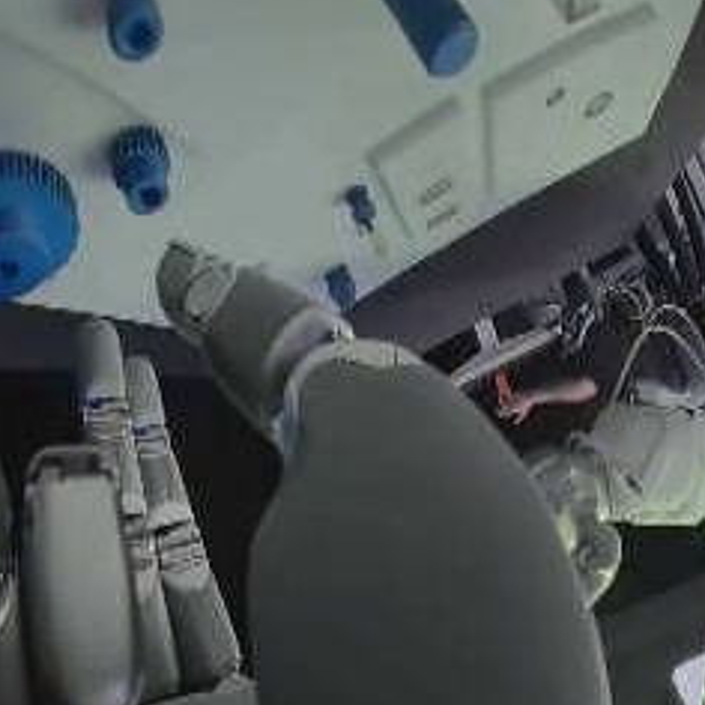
Q1. Depth to the spot at pixel [159, 61], please. In centimeters, please. Just the number.
A1. 10.1

Q2. Tell me how far into the scene the spot at pixel [422, 234] sits, measured from the camera. In centimeters, please. Just the number.
A2. 30.9

Q3. I'd like to know the distance between the spot at pixel [527, 109] and the spot at pixel [330, 192]. In centimeters, please. Just the number.
A3. 12.0

Q4. how much further back is the spot at pixel [407, 300] compared to the spot at pixel [374, 177]
In centimeters, please. Just the number.
A4. 22.8

